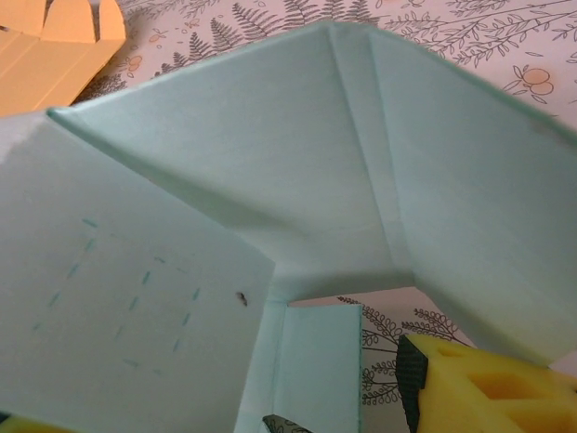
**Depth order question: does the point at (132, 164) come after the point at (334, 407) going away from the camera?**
No

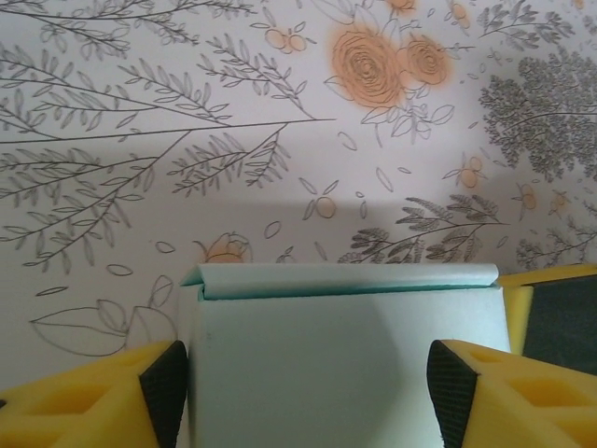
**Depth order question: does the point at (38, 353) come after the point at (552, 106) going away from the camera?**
No

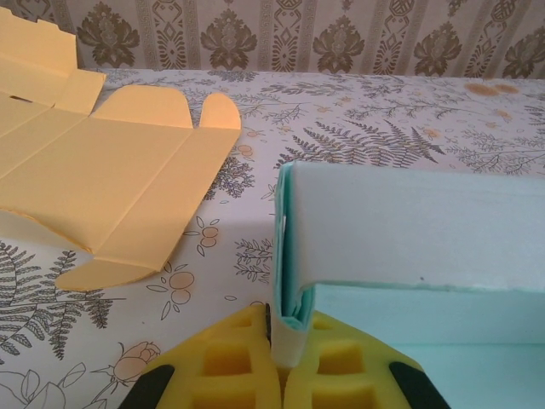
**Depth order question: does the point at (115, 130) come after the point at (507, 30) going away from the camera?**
No

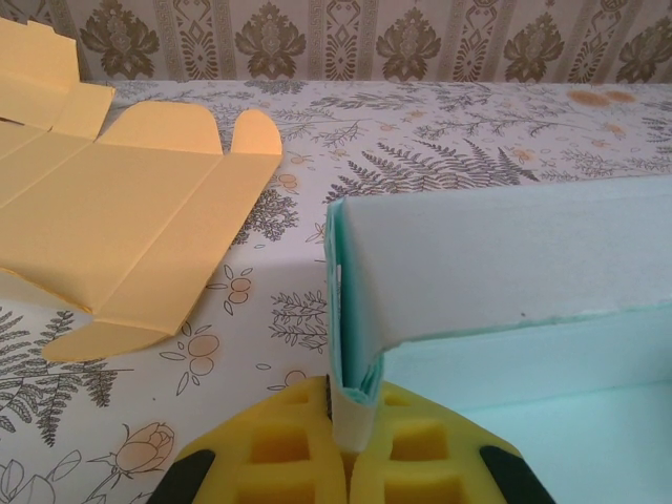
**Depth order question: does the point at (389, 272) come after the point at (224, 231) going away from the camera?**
No

